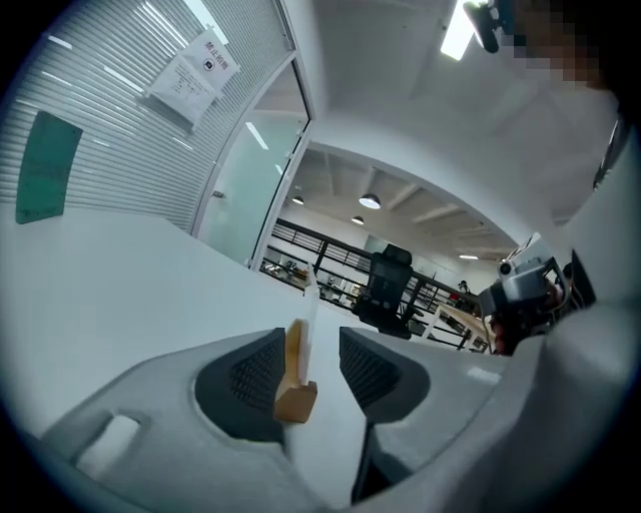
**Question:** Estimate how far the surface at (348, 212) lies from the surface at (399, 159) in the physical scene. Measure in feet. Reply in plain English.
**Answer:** The distance is about 11.8 feet.

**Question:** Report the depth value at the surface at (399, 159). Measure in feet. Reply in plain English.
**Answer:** The camera is 5.5 feet from the surface at (399, 159).

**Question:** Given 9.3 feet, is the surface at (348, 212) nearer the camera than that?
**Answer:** No

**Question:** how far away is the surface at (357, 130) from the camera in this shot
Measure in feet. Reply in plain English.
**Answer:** Approximately 5.7 feet.

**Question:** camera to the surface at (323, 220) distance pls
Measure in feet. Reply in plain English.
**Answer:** Around 18.5 feet.

